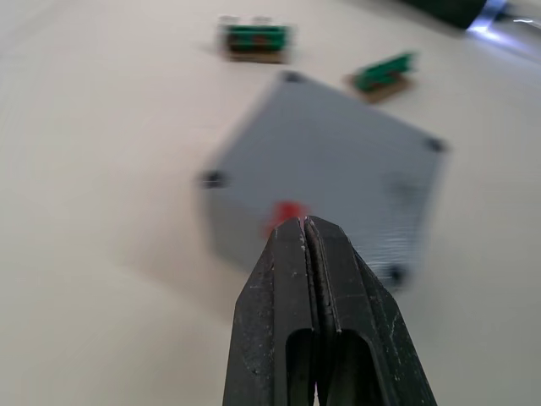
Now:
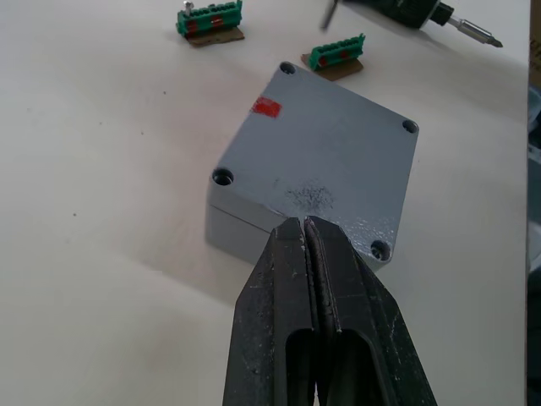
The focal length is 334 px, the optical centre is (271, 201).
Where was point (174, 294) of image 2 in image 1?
hidden
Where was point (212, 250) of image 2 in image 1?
hidden
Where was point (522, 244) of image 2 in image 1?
out of view
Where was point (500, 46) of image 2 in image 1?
out of view
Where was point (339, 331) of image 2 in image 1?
on the gripper
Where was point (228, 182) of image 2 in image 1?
moved
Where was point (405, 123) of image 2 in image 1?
moved
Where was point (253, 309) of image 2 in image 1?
on the gripper
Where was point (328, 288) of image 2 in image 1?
on the gripper
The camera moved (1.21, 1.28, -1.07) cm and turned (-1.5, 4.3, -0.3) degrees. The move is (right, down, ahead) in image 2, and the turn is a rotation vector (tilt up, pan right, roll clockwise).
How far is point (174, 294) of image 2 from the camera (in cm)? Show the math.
In image 1: hidden, so can't triangulate
Estimated depth ≈ 14.8 cm
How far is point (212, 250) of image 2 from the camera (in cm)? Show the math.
In image 1: hidden, so can't triangulate
Estimated depth ≈ 16.0 cm
